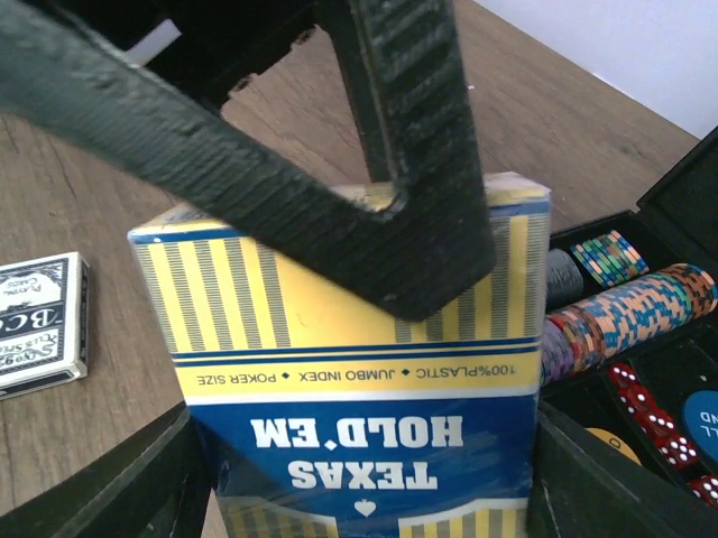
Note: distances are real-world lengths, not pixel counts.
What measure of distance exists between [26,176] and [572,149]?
20.04 inches

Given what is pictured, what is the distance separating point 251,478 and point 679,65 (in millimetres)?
618

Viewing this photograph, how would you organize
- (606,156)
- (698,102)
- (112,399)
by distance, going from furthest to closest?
(698,102), (606,156), (112,399)

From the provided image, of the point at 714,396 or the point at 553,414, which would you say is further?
the point at 714,396

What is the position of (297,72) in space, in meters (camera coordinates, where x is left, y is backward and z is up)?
(0.067, -0.493, 0.223)

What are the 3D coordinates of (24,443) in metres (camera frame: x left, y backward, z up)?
(0.188, -0.245, -0.099)

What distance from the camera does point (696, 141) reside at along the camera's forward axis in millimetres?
467

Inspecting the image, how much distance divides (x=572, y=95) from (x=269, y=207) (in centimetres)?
56.1

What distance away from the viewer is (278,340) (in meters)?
0.073

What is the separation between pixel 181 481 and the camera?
3.02 inches

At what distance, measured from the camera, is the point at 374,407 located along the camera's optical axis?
7.7 cm

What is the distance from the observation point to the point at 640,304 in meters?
0.276

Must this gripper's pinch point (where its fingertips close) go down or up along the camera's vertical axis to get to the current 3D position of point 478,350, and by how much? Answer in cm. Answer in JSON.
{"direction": "up", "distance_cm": 2.1}

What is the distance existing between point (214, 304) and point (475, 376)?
4.5cm

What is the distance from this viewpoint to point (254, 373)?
0.076 meters

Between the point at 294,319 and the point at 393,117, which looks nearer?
the point at 393,117

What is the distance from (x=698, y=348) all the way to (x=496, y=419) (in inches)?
12.43

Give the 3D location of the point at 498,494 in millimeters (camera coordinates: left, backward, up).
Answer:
(-27, -82, -43)

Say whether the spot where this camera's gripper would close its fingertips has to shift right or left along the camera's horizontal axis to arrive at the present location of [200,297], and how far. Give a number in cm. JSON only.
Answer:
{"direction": "left", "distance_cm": 2.7}

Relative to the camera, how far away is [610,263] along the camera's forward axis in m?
0.310

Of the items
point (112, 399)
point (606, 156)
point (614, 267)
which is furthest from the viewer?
point (606, 156)

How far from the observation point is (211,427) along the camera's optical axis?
0.082m

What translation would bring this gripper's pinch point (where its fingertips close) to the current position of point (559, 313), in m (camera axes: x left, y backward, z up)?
(-0.124, -0.176, 0.007)

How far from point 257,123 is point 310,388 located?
40.2cm

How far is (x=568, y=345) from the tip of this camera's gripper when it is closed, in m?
0.202

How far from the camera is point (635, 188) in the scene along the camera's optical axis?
41.4cm
